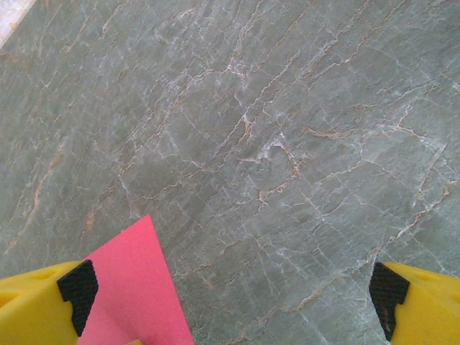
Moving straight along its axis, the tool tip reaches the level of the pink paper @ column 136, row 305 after 10 cm.
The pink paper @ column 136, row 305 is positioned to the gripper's left.
